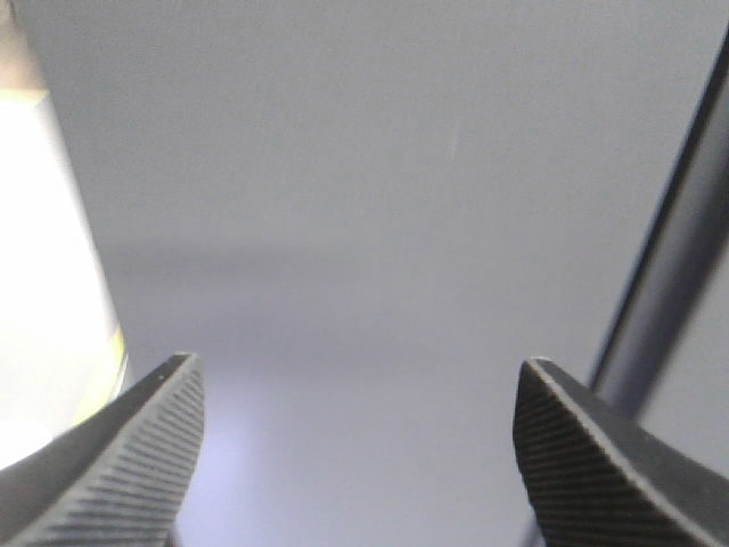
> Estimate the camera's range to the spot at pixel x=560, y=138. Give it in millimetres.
379 mm.
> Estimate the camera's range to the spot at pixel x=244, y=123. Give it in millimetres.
372 mm.
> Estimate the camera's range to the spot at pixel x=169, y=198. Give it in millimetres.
405 mm.
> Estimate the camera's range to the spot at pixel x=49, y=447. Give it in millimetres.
78 mm.
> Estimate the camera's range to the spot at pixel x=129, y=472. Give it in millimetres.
83 mm.
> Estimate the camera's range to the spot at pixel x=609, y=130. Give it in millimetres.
376 mm.
